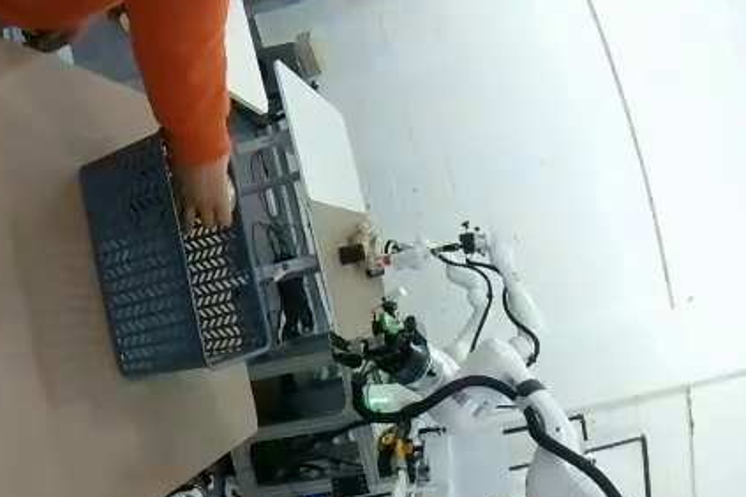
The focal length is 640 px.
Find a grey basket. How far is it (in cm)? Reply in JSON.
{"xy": [182, 296], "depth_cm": 73.3}
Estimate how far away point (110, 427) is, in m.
0.736
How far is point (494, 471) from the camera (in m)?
2.478
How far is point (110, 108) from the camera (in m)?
0.850
